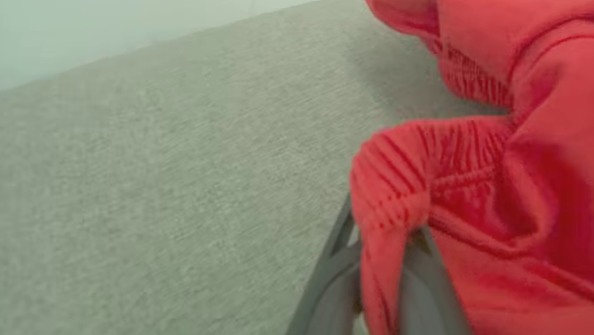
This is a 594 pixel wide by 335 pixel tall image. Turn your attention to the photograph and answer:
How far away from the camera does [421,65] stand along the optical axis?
0.223 meters

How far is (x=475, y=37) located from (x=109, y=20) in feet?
1.230

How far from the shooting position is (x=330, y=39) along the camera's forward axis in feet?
0.829

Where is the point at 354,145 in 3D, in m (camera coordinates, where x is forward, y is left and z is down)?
(0.179, -0.026, -0.010)

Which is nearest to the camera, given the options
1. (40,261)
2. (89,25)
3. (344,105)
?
(40,261)

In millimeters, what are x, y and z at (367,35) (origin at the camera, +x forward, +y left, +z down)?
(254, -45, -84)

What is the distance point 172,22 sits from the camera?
439 mm

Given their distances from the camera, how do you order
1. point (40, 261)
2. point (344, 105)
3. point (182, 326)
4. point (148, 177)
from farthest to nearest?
point (344, 105) > point (148, 177) > point (40, 261) > point (182, 326)

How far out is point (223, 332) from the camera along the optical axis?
0.129 m

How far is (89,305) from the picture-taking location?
14.1 centimetres

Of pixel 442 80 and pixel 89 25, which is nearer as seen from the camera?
pixel 442 80

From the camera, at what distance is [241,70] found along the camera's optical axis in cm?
23.3

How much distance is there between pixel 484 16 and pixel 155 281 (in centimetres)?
15.0

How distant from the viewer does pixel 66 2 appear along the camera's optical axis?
0.397m

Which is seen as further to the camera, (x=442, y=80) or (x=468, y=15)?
(x=442, y=80)

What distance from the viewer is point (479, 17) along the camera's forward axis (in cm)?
14.3

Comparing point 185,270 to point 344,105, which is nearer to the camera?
point 185,270

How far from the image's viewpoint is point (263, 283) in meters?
0.139

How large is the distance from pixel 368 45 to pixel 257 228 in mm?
143

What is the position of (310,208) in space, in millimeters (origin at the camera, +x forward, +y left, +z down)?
(158, -6, 16)

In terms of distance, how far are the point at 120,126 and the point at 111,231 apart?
0.208ft

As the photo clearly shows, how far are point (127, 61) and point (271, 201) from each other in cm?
14.4

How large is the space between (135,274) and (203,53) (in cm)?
14.7
